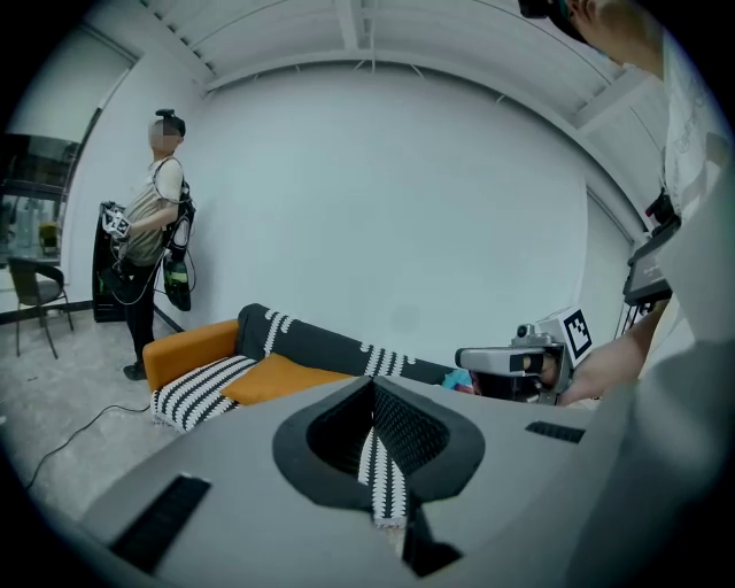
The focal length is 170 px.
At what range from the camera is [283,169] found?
3.184 ft

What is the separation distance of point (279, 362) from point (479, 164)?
171.4 cm

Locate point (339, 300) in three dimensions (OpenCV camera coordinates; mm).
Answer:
(-172, 41, 994)

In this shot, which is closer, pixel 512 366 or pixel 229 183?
pixel 512 366

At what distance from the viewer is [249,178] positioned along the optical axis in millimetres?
985

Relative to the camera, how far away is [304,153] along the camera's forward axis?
3.143ft

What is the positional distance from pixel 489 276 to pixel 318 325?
43.11 inches

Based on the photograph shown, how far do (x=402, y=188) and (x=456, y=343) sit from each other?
998 mm

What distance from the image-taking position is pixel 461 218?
0.937 metres

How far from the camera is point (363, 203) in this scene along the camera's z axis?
0.962 meters

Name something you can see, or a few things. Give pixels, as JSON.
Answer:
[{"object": "shirt", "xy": [693, 155]}]

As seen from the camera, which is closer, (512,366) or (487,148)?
(512,366)

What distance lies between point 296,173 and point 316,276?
2.338ft

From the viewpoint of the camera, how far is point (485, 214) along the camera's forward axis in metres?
0.924

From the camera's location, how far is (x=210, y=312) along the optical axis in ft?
3.428

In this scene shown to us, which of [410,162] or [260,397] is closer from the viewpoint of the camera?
[260,397]

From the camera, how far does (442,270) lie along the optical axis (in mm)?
963

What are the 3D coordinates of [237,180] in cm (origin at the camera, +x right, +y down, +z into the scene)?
(-100.0, -85.6, 98.9)
